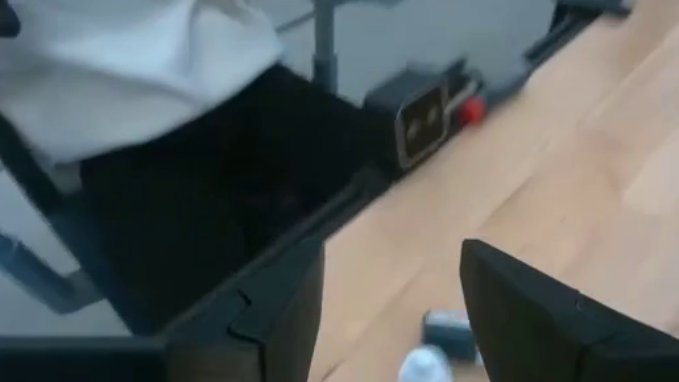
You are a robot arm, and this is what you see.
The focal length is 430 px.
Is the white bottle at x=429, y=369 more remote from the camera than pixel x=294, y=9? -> No
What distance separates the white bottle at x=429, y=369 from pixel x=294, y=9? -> Straight line: 90.4 inches.
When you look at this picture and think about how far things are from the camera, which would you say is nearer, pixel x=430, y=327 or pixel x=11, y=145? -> Going with pixel x=430, y=327.
